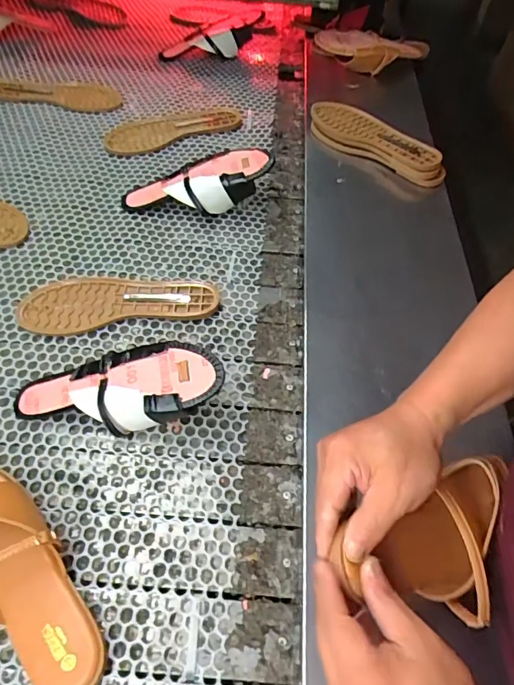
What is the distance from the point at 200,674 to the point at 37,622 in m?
0.151

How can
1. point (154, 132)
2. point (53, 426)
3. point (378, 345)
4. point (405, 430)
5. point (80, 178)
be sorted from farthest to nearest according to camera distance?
point (154, 132) → point (80, 178) → point (378, 345) → point (53, 426) → point (405, 430)

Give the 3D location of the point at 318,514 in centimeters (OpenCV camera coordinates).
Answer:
(4.4, 12.4, 32.2)

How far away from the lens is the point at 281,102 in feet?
3.056

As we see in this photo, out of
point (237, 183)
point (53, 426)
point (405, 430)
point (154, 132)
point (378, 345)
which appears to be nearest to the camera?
point (405, 430)

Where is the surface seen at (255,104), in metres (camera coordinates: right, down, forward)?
(-0.004, -0.488, 0.917)

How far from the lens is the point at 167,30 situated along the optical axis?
109.4cm

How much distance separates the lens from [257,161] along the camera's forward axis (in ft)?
2.238

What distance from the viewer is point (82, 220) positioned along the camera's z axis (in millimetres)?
709

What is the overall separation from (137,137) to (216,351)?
489mm

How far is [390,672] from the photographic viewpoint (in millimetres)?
255

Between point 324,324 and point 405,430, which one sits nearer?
point 405,430

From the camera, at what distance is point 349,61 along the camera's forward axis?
35.85 inches

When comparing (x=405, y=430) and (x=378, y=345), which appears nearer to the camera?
(x=405, y=430)

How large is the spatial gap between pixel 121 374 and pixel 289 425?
20.2 centimetres

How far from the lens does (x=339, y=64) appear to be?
93.3cm

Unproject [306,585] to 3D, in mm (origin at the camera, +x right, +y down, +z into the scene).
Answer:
(48, 237, 436)

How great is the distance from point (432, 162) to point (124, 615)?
0.762 meters

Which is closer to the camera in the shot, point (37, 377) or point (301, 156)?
point (37, 377)

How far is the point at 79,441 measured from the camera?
0.507 metres

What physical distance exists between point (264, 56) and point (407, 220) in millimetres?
611

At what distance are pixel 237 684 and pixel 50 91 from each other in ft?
3.367

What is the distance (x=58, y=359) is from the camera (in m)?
0.566
